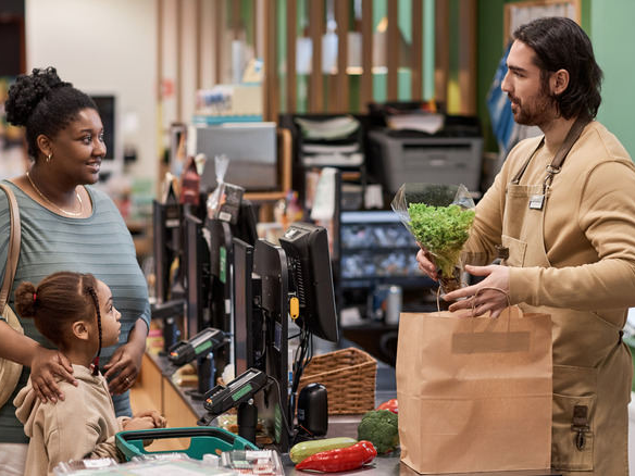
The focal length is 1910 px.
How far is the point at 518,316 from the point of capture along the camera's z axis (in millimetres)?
4159

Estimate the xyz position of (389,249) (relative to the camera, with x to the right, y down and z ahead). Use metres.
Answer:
(0.39, 0.06, 10.23)

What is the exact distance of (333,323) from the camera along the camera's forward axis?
489 cm

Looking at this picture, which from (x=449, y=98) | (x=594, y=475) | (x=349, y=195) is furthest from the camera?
(x=449, y=98)

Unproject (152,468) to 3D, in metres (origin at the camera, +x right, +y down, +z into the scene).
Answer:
(-0.31, 0.44, 3.60)

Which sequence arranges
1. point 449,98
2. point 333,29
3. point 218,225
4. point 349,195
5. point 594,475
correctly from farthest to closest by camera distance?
point 333,29 > point 449,98 > point 349,195 > point 218,225 > point 594,475

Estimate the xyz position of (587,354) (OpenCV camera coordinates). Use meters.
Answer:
(0.61, 0.26, 4.33)

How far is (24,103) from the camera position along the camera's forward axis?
511cm

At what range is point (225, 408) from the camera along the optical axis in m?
4.88

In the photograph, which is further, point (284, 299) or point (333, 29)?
point (333, 29)

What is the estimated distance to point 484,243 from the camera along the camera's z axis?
5.02 metres

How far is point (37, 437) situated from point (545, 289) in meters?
1.23

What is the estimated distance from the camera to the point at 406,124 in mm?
10524

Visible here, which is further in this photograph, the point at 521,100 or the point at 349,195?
the point at 349,195

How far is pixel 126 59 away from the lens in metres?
20.1

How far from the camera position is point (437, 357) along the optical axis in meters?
4.12

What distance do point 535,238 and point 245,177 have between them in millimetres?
5469

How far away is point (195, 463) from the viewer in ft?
12.1

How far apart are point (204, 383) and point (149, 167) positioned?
14261 millimetres

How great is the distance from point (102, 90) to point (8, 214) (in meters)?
15.1

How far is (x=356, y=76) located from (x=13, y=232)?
1006cm

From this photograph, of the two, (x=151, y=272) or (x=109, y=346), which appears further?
(x=151, y=272)

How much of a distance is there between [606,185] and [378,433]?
0.98 metres
